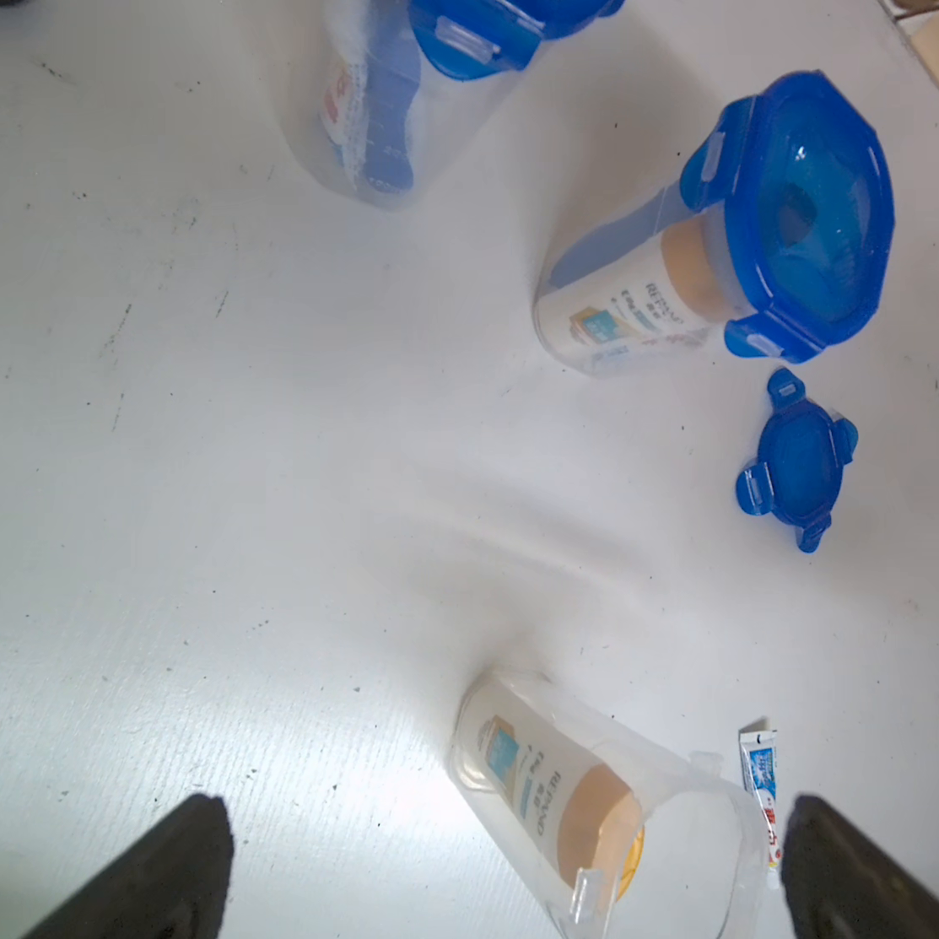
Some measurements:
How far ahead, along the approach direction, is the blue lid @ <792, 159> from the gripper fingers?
About 17.6 centimetres along the axis.

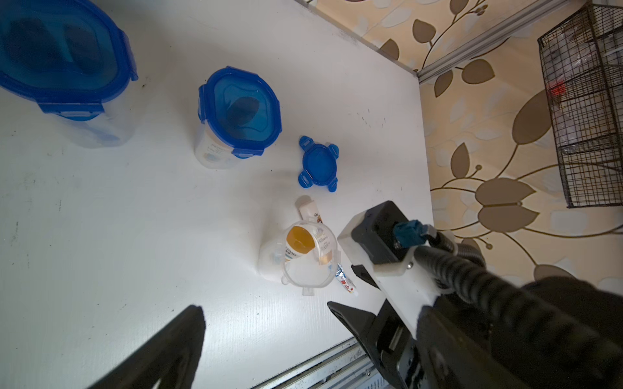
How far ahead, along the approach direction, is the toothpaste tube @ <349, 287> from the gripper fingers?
About 27.3 centimetres along the axis.

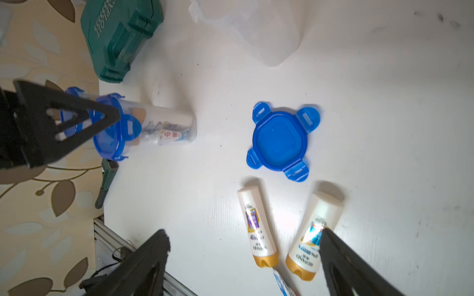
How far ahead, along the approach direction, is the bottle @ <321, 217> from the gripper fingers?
About 9.0 centimetres along the axis.

